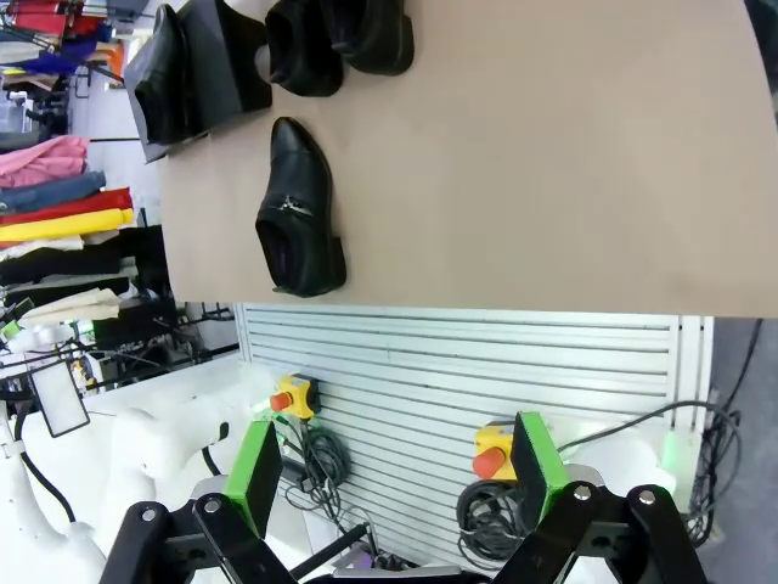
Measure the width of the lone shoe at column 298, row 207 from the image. 10.5 centimeters or so.
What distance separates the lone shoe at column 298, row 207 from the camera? The camera is 57.6 centimeters from the lone shoe at column 298, row 207.
